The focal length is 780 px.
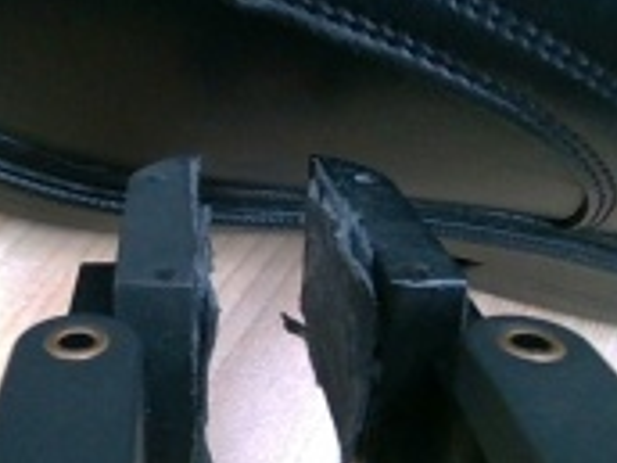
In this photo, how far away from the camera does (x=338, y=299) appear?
0.09 meters

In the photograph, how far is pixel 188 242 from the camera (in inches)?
3.15

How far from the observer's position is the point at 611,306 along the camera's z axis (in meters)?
0.17

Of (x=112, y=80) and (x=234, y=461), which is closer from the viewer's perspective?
(x=112, y=80)

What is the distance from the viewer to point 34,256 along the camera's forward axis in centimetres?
12.3

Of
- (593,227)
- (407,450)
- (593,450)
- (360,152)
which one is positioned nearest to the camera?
(593,450)

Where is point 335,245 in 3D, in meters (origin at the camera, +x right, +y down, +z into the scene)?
(0.003, 0.002, 0.090)

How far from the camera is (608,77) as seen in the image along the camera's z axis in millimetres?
109

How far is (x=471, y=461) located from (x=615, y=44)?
0.191ft

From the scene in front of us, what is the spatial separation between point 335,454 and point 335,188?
0.07 meters

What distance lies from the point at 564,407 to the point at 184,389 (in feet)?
0.11

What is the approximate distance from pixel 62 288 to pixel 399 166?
0.190 ft

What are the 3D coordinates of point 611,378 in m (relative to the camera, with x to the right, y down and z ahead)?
(0.026, 0.013, 0.074)

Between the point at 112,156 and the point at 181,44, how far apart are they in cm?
1.7

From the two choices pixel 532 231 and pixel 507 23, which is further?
pixel 532 231

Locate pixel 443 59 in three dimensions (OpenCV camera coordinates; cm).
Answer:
(1.7, -2.2, 10.4)

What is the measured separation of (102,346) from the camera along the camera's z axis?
70mm

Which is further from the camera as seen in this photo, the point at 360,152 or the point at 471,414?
the point at 360,152

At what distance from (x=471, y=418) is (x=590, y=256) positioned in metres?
0.07

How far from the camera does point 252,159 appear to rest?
0.345 ft

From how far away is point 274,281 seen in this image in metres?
0.14

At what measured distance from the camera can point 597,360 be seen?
76 mm

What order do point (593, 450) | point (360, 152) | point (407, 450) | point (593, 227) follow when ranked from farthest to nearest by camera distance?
1. point (593, 227)
2. point (360, 152)
3. point (407, 450)
4. point (593, 450)
